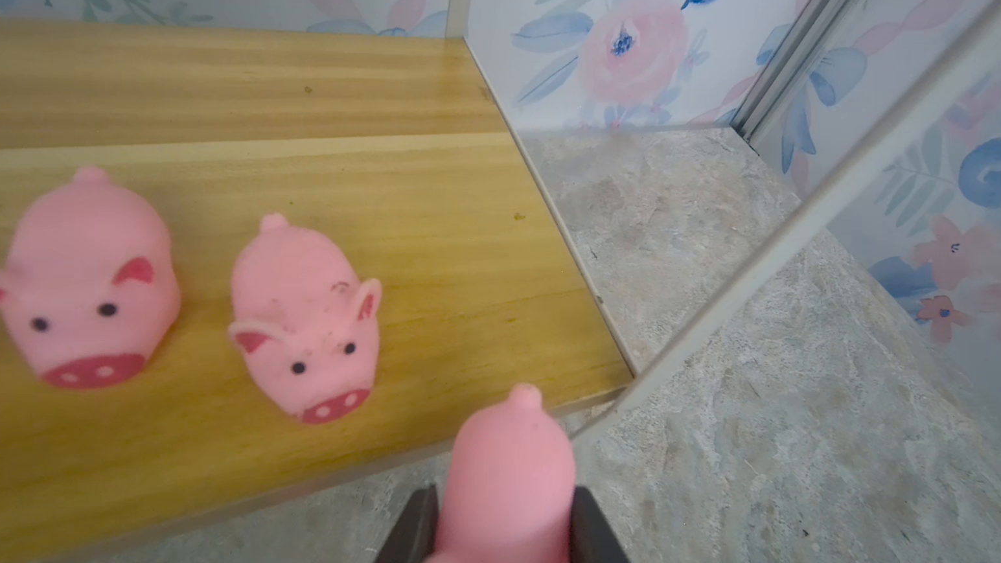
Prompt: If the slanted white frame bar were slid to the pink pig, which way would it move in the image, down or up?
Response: Down.

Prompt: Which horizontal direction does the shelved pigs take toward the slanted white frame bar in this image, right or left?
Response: Right.

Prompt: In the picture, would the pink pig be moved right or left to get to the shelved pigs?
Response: Left.

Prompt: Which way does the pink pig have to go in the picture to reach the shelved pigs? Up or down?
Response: Up.

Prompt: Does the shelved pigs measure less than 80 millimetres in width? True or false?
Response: True.

